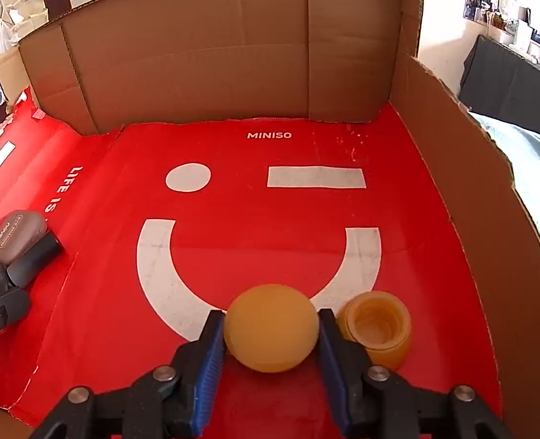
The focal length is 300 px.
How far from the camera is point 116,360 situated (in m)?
0.113

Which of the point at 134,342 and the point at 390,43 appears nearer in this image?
the point at 134,342

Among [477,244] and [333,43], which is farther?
[333,43]

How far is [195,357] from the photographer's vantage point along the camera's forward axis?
0.083 meters

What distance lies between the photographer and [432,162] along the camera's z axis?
5.83 inches

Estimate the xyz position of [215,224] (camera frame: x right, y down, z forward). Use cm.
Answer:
(-3.1, 0.3, 16.9)

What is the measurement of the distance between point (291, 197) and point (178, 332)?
0.104 meters

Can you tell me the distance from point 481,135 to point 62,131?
13.32 inches

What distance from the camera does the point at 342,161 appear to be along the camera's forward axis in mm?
206

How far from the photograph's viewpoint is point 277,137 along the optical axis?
229mm

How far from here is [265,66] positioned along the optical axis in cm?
21.1

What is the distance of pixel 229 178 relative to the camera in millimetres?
199

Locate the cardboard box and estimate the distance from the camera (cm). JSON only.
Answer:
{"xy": [221, 44], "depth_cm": 19.8}

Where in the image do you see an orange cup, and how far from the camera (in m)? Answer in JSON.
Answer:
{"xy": [377, 333], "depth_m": 0.103}

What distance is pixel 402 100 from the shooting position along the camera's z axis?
0.625ft

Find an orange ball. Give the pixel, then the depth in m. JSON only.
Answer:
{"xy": [271, 328], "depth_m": 0.105}

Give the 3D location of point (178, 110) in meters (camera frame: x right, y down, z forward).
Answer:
(-0.081, -0.098, 0.243)

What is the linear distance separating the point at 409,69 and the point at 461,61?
1.325 m

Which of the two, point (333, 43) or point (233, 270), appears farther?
point (333, 43)

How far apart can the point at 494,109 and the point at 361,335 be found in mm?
1307

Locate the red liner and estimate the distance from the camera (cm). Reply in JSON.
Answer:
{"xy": [412, 246], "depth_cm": 14.3}
